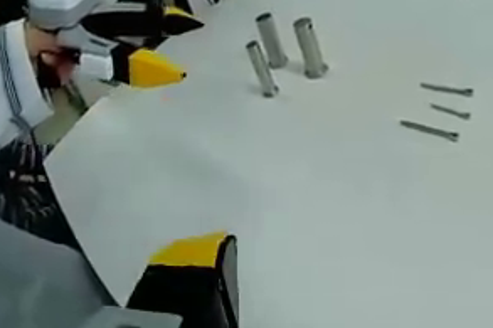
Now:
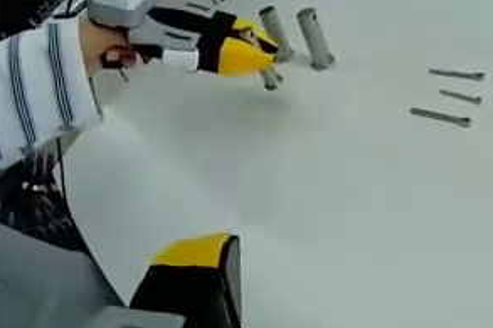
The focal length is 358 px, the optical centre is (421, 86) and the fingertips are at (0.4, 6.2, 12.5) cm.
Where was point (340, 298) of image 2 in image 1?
[332, 302]
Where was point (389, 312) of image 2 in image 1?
[379, 316]
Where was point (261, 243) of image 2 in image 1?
[253, 244]
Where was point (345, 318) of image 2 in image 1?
[337, 322]
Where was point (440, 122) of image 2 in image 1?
[430, 135]
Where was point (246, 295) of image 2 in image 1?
[243, 295]
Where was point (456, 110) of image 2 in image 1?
[446, 124]
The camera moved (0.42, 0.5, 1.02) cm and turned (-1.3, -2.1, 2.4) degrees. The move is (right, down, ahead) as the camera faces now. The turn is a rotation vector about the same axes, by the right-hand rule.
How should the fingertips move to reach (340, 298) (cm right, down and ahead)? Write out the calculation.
In image 1: (332, 302)
Lens distortion: too large to triangulate
Depth ≈ 18.3 cm
Right of the camera ≈ -4.8 cm
Down from the camera ≈ 12.7 cm
Offset = (right, down, depth) - fingertips = (-4.8, 12.7, 18.3) - (0.4, 6.2, 12.5) = (-5.2, 6.5, 5.8) cm
Is that point where the fingertips would close? no
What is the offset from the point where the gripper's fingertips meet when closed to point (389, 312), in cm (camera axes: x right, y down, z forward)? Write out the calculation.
In image 1: (379, 316)
Lens distortion: too large to triangulate
Depth ≈ 17.4 cm
Right of the camera ≈ -1.8 cm
Down from the camera ≈ 12.8 cm
Offset = (right, down, depth) - fingertips = (-1.8, 12.8, 17.4) - (0.4, 6.2, 12.5) = (-2.2, 6.6, 4.9) cm
Is that point where the fingertips would close? no
